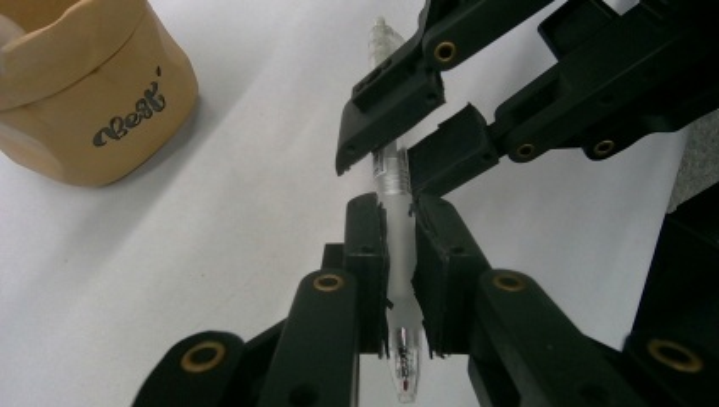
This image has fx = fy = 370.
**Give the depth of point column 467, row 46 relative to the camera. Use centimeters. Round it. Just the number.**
10

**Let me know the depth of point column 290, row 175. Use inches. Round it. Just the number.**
7

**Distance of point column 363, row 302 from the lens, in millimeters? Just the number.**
76

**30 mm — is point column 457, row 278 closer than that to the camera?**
No

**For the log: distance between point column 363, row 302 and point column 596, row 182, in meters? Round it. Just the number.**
0.17

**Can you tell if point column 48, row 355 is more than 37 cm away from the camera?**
No

